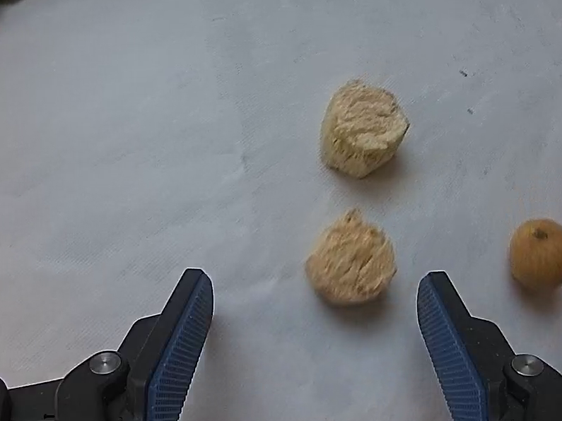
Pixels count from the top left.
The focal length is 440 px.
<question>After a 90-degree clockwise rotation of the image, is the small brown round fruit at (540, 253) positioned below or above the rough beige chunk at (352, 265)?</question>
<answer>below</answer>
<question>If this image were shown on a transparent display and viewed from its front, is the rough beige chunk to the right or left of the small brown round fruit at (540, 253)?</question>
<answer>left</answer>
